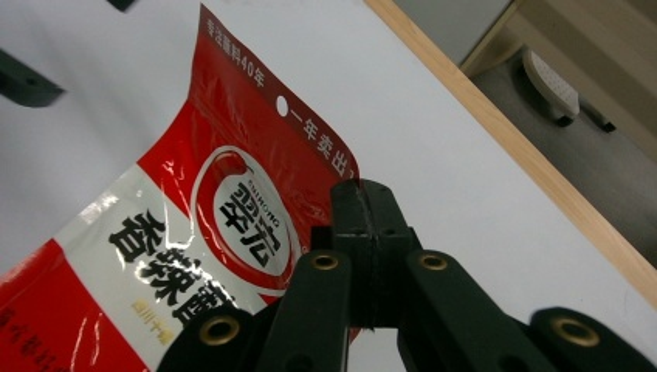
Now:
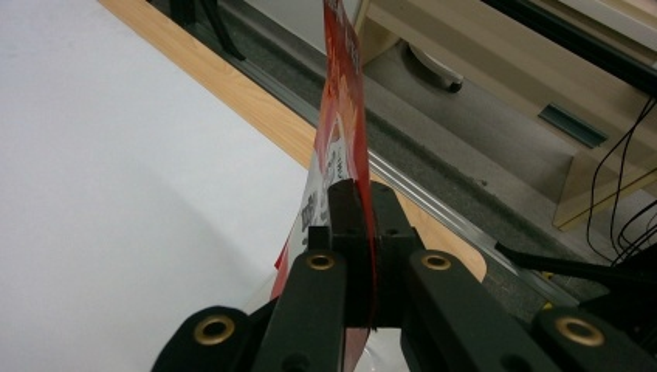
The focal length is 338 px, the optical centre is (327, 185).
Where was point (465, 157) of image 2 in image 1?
hidden
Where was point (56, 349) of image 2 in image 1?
out of view
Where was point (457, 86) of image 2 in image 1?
[569, 120]
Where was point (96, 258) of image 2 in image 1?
hidden
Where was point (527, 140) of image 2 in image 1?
[635, 197]
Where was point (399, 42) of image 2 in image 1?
[511, 58]
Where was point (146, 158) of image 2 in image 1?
[408, 173]
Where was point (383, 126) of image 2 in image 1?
hidden
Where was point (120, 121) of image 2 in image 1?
[371, 114]
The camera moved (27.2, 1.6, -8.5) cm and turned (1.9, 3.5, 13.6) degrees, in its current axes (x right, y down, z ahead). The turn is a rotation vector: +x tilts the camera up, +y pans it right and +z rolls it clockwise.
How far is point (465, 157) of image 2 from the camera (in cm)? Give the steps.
In image 1: hidden, so can't triangulate
Depth ≈ 149.8 cm
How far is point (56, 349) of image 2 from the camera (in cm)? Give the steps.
In image 1: out of view, so can't triangulate
Depth ≈ 27.7 cm
